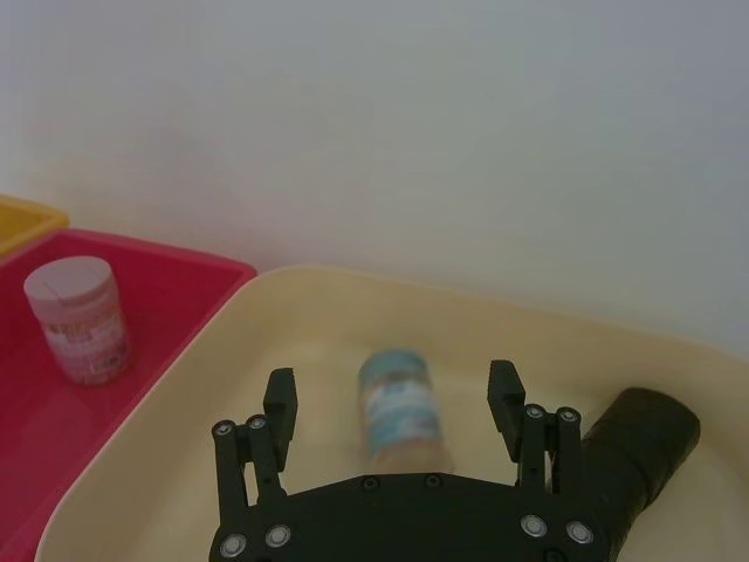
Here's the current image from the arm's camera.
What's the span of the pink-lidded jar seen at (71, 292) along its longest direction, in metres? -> 0.089 metres.
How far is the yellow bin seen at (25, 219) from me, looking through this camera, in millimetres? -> 391 millimetres.
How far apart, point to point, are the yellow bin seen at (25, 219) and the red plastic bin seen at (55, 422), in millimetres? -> 193 millimetres.
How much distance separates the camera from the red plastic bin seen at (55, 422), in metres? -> 0.301 metres.
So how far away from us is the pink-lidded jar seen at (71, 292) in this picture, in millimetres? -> 285 millimetres.
